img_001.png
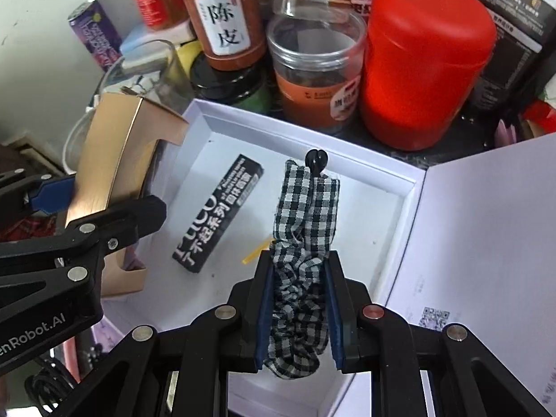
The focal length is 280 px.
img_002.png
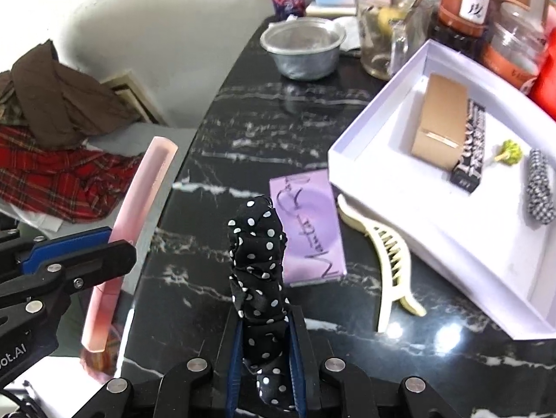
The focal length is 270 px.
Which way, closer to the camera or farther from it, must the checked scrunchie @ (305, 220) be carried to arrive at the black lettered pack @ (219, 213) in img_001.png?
farther
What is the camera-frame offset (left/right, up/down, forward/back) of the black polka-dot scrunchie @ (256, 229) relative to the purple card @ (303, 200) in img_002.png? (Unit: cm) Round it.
3 left, 3 down and 10 back
